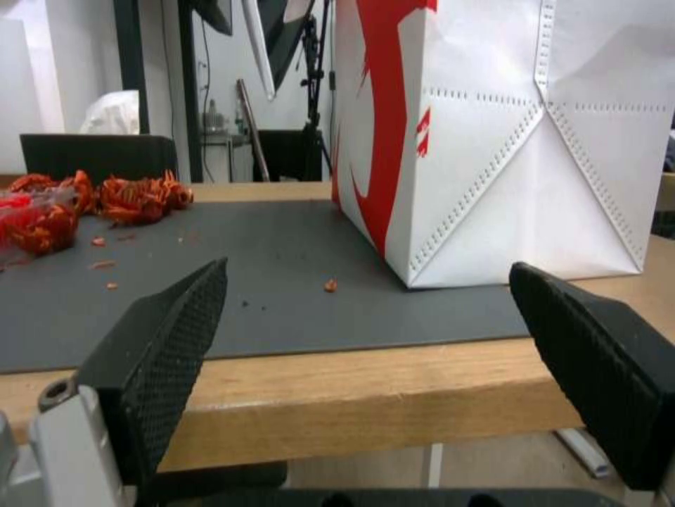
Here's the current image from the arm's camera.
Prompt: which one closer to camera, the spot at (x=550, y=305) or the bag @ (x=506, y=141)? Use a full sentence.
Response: Of the spot at (x=550, y=305) and the bag @ (x=506, y=141), nearest the camera position is the spot at (x=550, y=305).

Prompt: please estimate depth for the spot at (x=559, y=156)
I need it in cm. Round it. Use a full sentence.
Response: The range from the camera to the spot at (x=559, y=156) is 23 centimetres.

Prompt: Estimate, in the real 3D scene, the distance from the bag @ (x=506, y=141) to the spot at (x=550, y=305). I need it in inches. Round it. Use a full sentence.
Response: The spot at (x=550, y=305) lies at a distance from the bag @ (x=506, y=141) of about 6 inches.

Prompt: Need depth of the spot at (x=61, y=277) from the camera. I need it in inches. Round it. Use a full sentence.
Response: Looking through the camera, the spot at (x=61, y=277) is about 10 inches away.

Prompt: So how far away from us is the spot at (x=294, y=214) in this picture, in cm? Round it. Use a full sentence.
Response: Looking through the camera, the spot at (x=294, y=214) is about 45 centimetres away.

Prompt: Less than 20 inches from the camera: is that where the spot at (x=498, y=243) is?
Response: Yes

